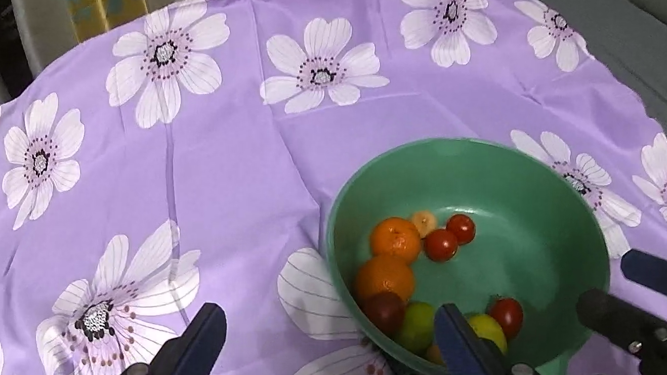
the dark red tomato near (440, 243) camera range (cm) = 25.1
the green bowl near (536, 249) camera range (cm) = 24.4
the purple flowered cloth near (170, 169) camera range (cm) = 39.4
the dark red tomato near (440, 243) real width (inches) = 1.2
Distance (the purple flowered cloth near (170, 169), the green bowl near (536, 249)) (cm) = 45.8
